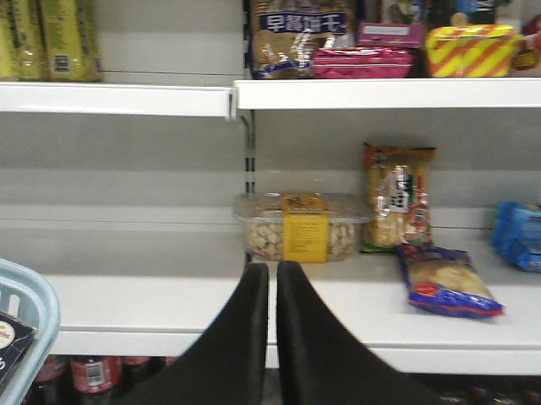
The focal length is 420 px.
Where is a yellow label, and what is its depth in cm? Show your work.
Pixel: (305, 213)
Edges: (283, 227), (328, 227)
Apparent size = 328 − 283 = 45 px
Real size ≈ 7.4 cm
Distance = focal length × real size ÷ apparent size = 420 × 7.4 ÷ 45 = 69.1 cm
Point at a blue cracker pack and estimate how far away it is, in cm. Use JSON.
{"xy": [444, 284], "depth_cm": 57.9}
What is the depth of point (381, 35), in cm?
59.5
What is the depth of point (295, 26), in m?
0.671
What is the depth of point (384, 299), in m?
0.609
